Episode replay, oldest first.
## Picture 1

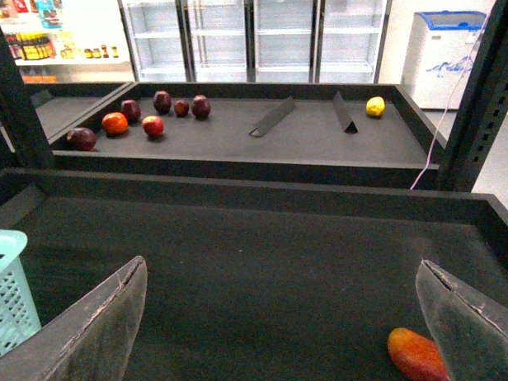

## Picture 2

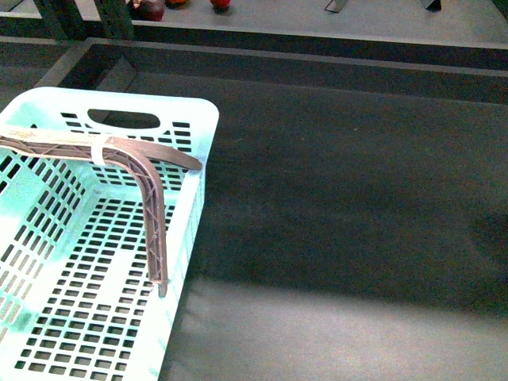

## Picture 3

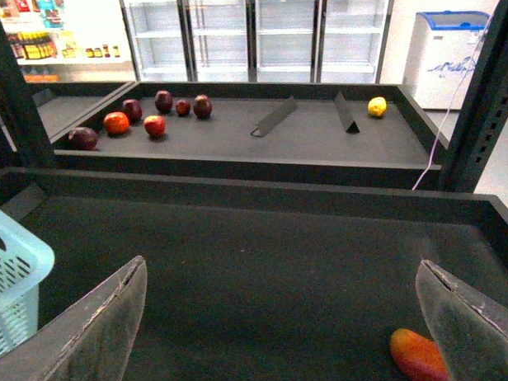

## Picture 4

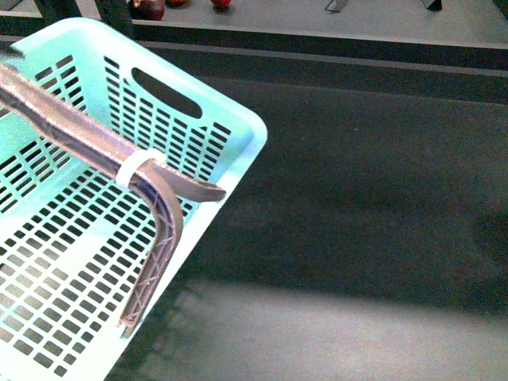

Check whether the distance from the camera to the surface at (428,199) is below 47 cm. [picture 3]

No.

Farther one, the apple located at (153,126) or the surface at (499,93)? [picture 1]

The apple located at (153,126) is the more distant one.

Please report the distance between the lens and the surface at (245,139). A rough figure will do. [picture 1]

Depth: 115 cm.

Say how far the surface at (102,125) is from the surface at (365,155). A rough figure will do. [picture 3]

The distance is about 97 cm.

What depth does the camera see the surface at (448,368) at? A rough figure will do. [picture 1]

It's roughly 8 cm from the lens.

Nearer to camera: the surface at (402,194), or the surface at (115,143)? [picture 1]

The surface at (402,194) is closer to the camera.

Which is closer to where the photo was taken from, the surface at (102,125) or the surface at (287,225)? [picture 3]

The surface at (287,225), I think.

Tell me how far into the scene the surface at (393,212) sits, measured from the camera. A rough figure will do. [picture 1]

Depth: 76 cm.

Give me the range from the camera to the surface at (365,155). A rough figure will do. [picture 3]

Roughly 103 cm.

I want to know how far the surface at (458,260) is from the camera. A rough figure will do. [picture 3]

The camera is 65 cm from the surface at (458,260).

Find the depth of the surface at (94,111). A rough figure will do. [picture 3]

About 124 cm.

